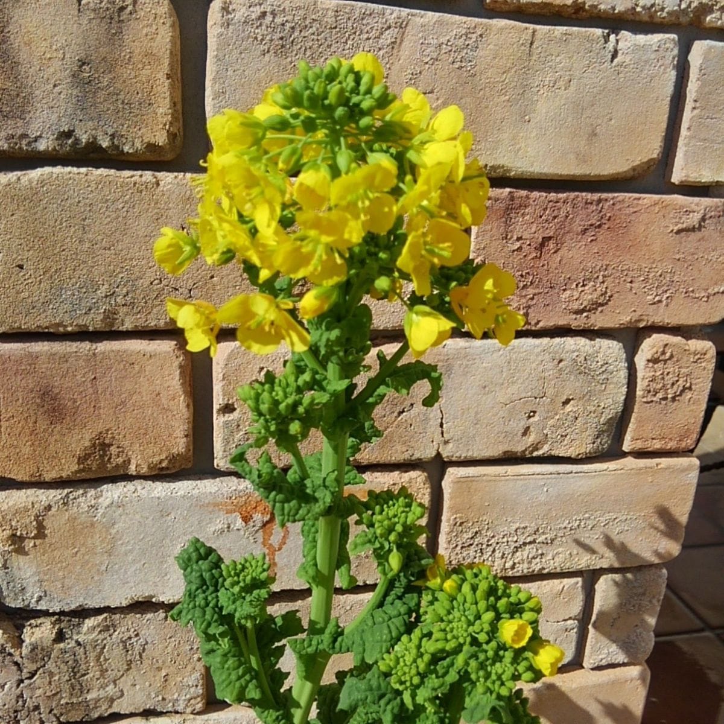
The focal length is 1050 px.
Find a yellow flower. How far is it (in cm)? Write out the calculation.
Location: (263, 323)
Endpoints: (222, 306), (308, 342)
Span in the image = √((308 - 222)² + (342 - 306)²) = 93 px
Actual span ≈ 2.2 cm
Depth = focal length · actual span / span in the image = 1050 · 2.2 / 93 = 24.8 cm
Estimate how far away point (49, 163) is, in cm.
32.7
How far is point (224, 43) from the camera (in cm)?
32.3
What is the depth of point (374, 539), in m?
0.30
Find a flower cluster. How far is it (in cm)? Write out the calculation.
Location: (339, 215)
Endpoints: (163, 229), (481, 221)
Span in the image = √((481 - 163)² + (229 - 221)²) = 318 px
Actual span ≈ 7.6 cm
Depth = focal length · actual span / span in the image = 1050 · 7.6 / 318 = 25.1 cm
